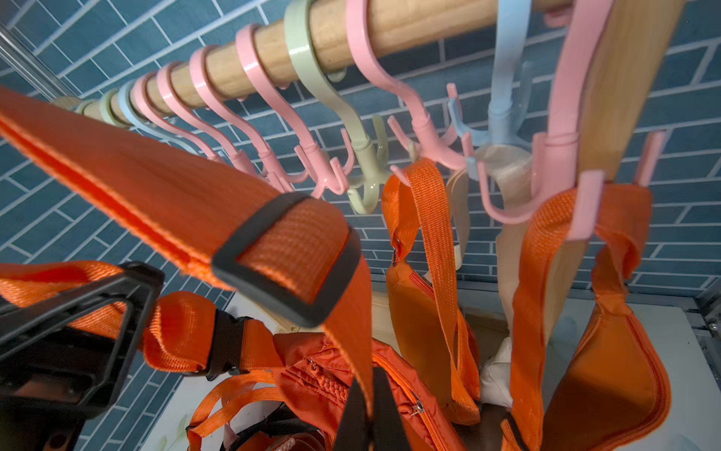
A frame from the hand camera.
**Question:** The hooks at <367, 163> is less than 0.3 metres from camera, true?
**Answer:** Yep.

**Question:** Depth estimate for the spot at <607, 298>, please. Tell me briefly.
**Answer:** It's 0.300 metres away.

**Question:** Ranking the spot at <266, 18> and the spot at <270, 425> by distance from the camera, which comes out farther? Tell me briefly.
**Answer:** The spot at <270, 425>.

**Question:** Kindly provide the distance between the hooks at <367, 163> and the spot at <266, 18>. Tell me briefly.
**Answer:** About 0.279 metres apart.

